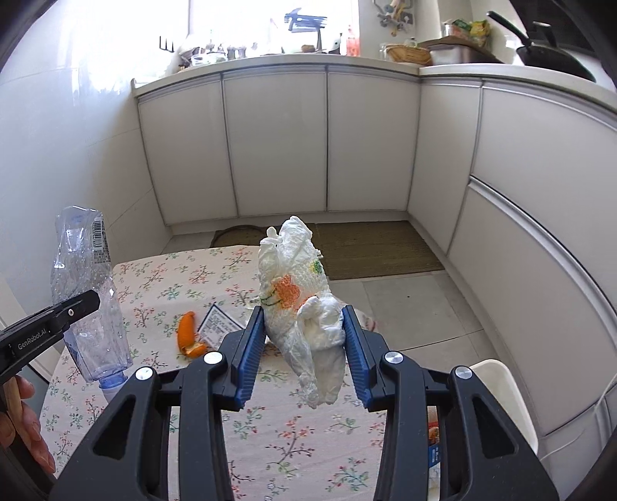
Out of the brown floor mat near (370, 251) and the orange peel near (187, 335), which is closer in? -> The orange peel.
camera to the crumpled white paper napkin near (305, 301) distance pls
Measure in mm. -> 106 mm.
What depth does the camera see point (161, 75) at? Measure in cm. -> 79.4 cm.
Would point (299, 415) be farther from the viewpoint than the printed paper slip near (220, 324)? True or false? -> False.
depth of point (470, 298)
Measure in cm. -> 67.4 cm.
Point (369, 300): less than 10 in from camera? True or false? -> False.
